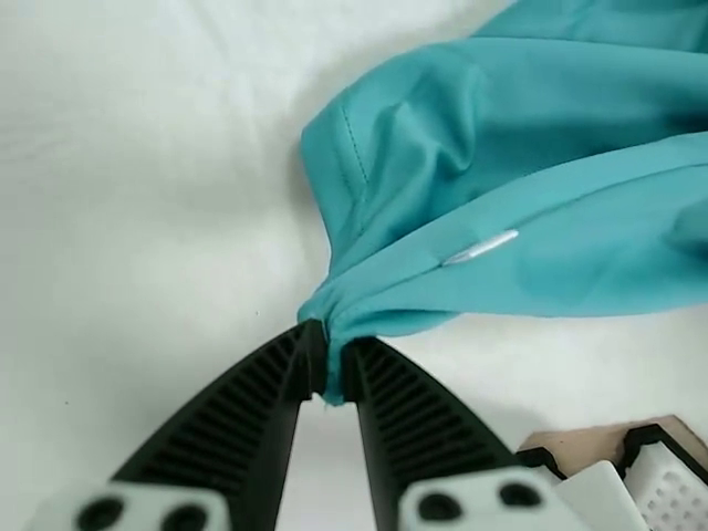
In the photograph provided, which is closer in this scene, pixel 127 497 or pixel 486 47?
pixel 127 497

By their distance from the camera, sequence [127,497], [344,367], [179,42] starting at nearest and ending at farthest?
[127,497] → [344,367] → [179,42]

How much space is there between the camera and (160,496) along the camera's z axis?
0.237 feet

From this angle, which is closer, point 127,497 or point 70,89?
point 127,497

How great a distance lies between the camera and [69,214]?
0.659 ft

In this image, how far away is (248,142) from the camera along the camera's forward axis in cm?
18.9

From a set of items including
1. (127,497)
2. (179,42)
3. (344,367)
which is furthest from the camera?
(179,42)

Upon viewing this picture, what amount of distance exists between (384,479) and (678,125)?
15.3 centimetres

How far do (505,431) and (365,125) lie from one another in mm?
162

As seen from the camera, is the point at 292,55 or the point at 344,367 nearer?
the point at 344,367

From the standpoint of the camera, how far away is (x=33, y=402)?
0.24 metres

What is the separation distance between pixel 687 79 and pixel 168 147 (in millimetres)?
176

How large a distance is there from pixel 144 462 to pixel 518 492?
59 millimetres

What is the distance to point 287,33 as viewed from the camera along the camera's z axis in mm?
175

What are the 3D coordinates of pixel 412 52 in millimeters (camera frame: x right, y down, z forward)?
(23, -67, 164)

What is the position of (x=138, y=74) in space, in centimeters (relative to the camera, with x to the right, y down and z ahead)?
(-7.3, -6.6, 18.1)

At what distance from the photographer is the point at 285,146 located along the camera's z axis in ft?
0.62

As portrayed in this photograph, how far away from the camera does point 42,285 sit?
21.3cm

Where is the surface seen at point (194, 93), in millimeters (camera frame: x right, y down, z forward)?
(-54, -60, 183)

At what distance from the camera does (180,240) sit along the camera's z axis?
8.04 inches

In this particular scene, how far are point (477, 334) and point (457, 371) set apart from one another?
2.0cm

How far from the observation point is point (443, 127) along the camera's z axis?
0.544 ft

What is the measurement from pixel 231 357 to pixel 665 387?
197mm
